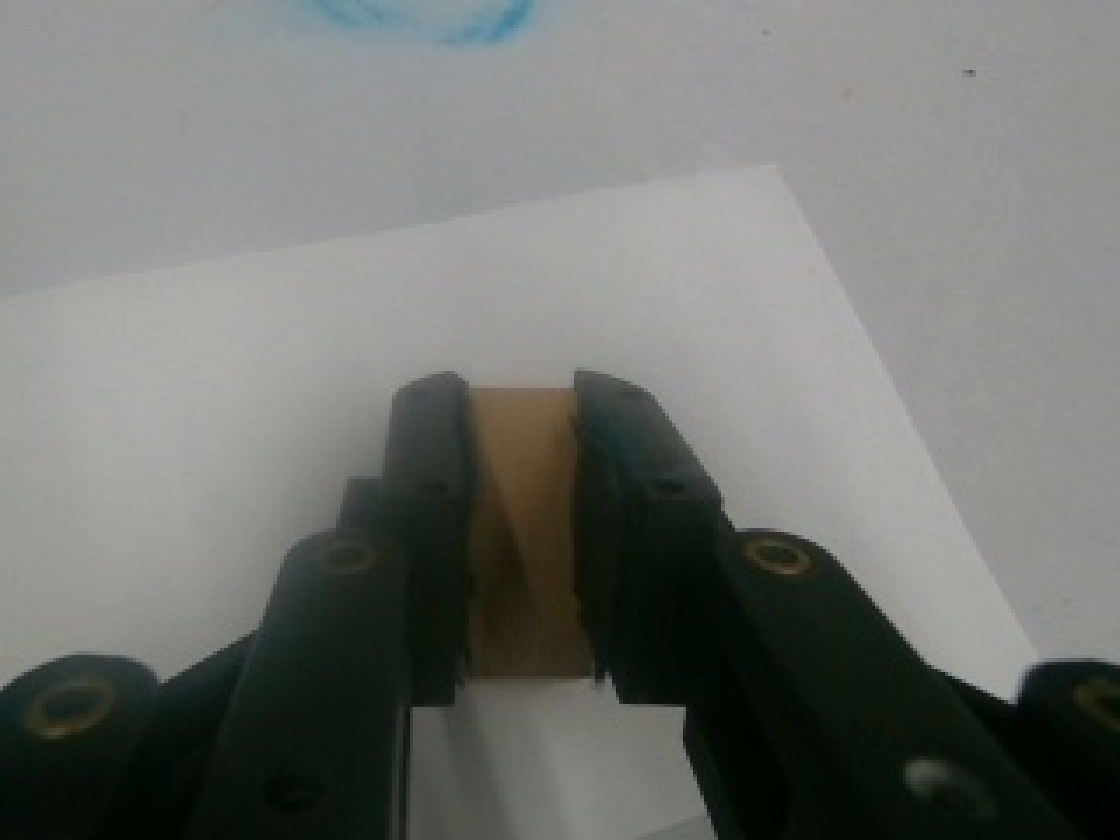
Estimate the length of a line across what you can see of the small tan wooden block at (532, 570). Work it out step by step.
Physical size ≈ 3.6 cm
Opposite edges: (532, 390), (532, 677)
Size in pixels = 677 − 390 = 287 px
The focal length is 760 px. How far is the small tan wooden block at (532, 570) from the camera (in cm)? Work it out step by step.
Depth = focal length × physical size / size in pixels = 760 × 3.6 / 287 = 9.5 cm
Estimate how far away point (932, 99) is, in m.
0.15
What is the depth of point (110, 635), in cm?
10.3
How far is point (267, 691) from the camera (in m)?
0.06
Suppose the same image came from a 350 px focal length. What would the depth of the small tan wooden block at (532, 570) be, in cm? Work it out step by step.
Depth = focal length × physical size / size in pixels = 350 × 3.6 / 287 = 4.4 cm
